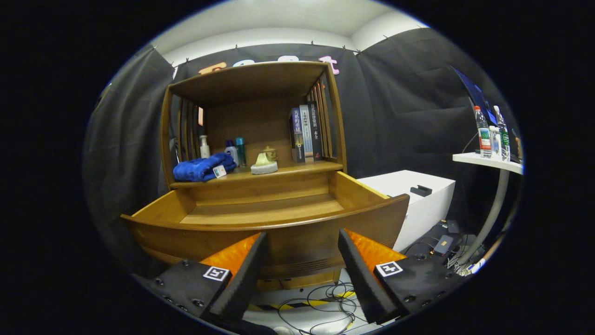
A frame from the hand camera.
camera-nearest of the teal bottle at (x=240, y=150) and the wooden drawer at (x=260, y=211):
The wooden drawer.
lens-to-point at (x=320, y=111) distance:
54.3 centimetres.
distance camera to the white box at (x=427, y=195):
41.1 centimetres.
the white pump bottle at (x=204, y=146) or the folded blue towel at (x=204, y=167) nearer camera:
The folded blue towel.
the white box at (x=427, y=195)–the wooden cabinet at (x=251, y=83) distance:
82.7 centimetres.
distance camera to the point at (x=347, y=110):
109.6 centimetres.
